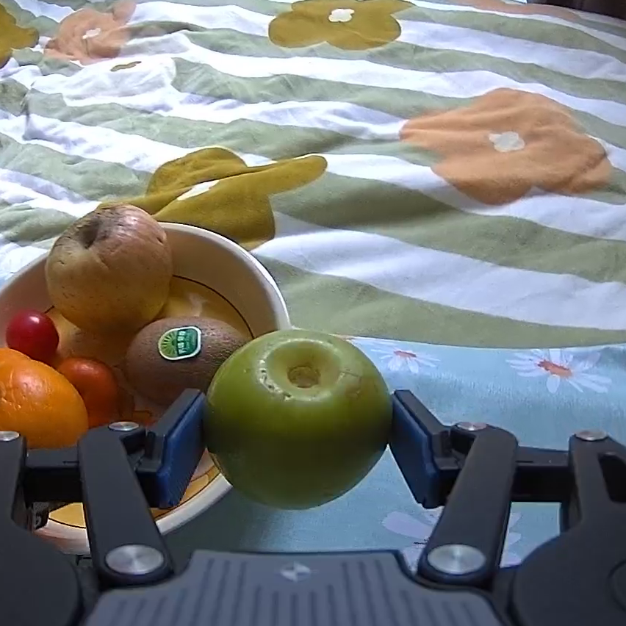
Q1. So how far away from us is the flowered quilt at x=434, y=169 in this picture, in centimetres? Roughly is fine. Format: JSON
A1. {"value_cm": 64}

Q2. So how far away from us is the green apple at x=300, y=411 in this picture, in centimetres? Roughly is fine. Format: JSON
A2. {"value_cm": 12}

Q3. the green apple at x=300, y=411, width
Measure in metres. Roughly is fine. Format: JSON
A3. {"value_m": 0.04}

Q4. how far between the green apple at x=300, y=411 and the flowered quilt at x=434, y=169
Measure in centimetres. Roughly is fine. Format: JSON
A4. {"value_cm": 57}

